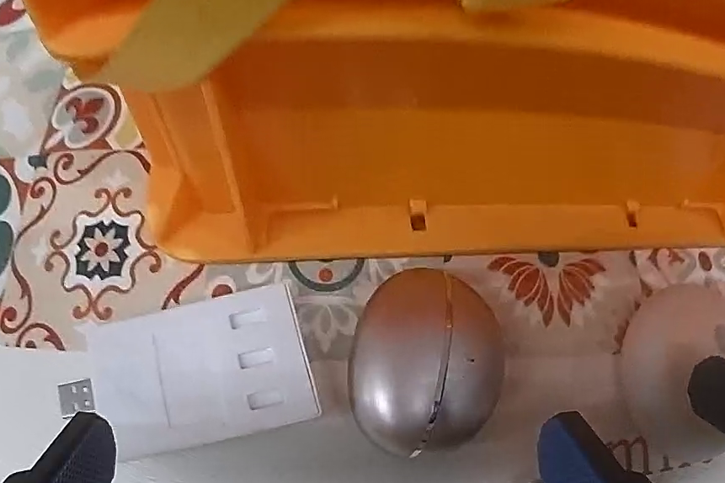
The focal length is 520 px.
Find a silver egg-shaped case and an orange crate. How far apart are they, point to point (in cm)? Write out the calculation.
Silver egg-shaped case: at (425, 363), depth ≈ 15.6 cm
Orange crate: at (466, 119), depth ≈ 14.0 cm
Difference in the image plane ≈ 7.2 cm
Depth difference = 15.6 - 14.0 = 1.6 cm
Straight-line distance = sqrt(difference in the image plane^2 + depth difference^2) = sqrt(7.2^2 + 1.6^2) = 7.4 cm
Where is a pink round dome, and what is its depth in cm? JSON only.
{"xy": [685, 347], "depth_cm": 15.5}
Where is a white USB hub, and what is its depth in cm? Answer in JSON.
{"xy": [202, 372], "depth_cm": 16.6}
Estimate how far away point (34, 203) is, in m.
0.208
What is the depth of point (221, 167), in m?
0.154
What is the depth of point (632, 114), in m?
0.134
